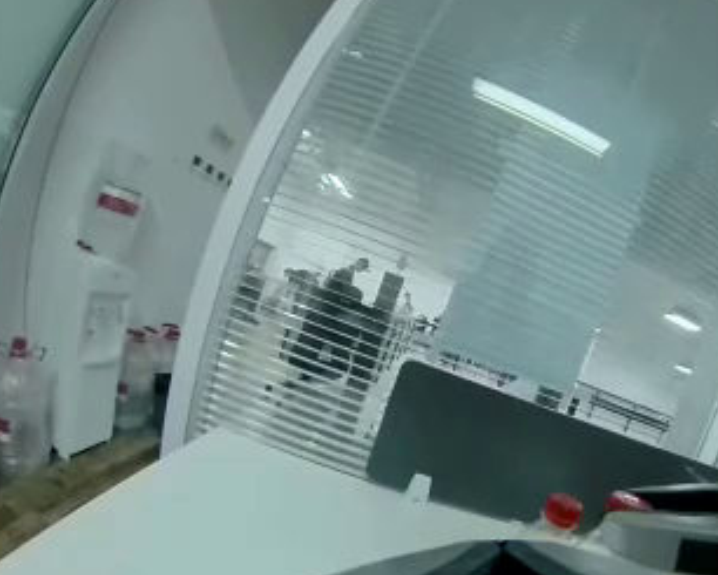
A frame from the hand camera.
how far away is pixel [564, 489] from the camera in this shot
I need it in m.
0.524 m

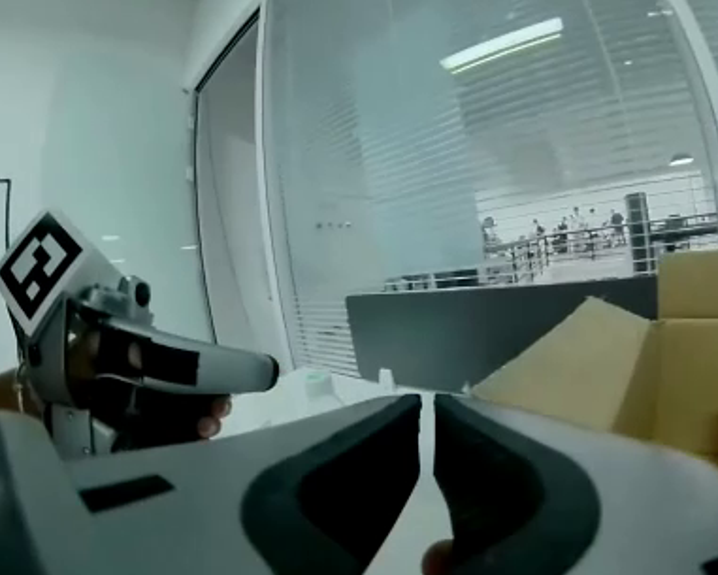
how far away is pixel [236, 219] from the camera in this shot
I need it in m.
2.145 m

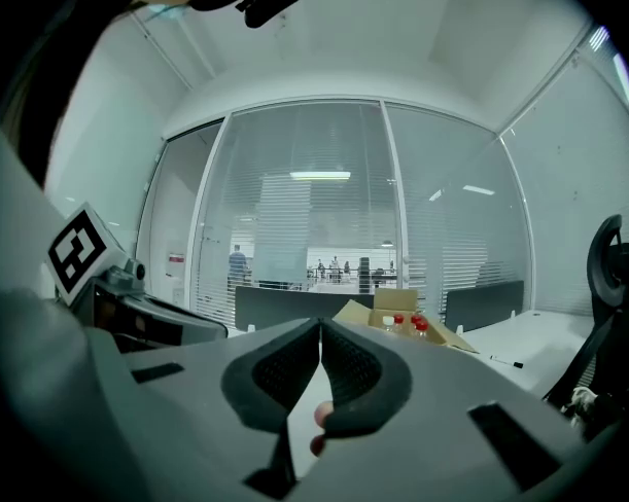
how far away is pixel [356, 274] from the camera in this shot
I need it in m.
0.782 m

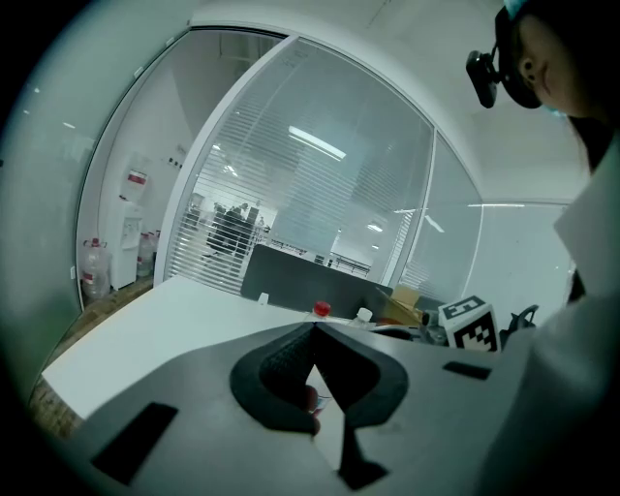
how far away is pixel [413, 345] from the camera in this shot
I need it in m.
0.061 m

